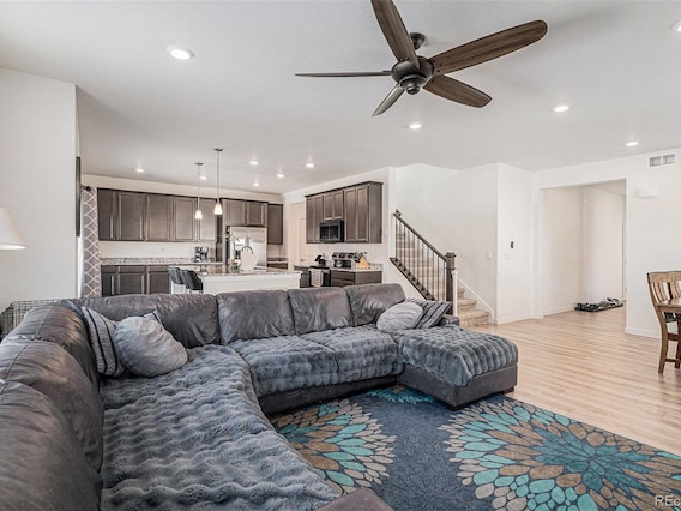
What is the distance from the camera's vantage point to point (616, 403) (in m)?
3.05

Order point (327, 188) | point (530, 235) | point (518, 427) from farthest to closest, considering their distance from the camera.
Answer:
1. point (327, 188)
2. point (530, 235)
3. point (518, 427)

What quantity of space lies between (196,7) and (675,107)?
14.6 ft

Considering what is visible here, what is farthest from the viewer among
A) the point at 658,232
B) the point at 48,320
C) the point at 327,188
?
the point at 327,188

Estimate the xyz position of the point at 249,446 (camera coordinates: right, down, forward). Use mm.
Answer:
(-355, 752, 1467)

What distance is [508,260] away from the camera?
257 inches

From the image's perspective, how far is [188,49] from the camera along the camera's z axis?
8.92 feet

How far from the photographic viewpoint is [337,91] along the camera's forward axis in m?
3.34

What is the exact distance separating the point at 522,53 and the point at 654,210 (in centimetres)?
425

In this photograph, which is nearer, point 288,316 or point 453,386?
point 453,386

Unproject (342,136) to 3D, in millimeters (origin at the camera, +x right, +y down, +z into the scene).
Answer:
(27, -1526, 4747)

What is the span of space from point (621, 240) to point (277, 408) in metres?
9.71

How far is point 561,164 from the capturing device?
246 inches

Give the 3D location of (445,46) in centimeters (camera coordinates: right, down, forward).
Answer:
(75, -149, 262)

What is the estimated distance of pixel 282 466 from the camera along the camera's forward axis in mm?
1326

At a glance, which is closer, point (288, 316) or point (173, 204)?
point (288, 316)

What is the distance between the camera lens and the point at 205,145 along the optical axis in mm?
5296

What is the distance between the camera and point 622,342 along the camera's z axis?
505 centimetres

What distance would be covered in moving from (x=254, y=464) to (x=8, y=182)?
3373 mm

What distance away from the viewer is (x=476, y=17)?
2.29 metres

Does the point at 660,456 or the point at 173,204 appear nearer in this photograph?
the point at 660,456

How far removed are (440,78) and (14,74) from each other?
351 cm

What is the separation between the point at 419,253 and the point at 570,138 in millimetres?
3259
